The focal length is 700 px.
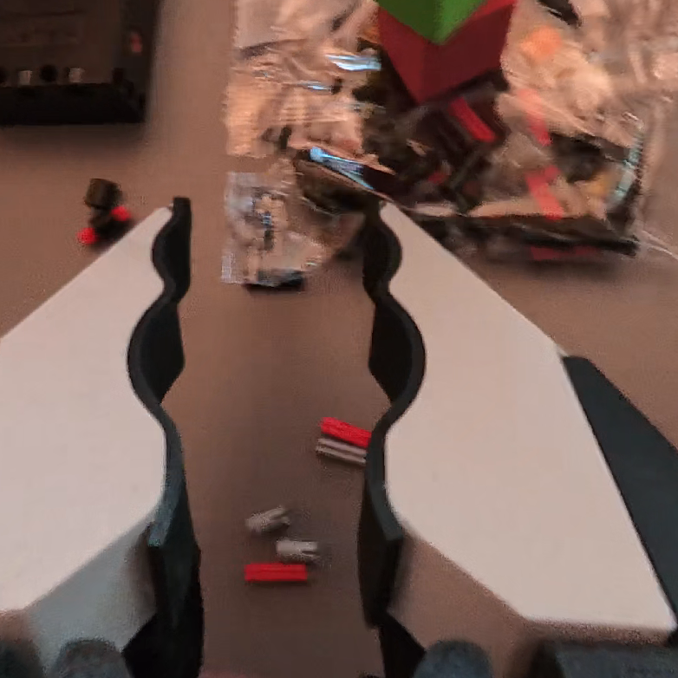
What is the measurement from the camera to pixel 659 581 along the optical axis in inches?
2.79

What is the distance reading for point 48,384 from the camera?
86 mm

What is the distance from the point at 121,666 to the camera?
0.196 ft

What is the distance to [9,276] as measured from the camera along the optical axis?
20.5cm

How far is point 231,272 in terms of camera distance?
19.4 centimetres

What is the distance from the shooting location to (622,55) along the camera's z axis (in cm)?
18.1
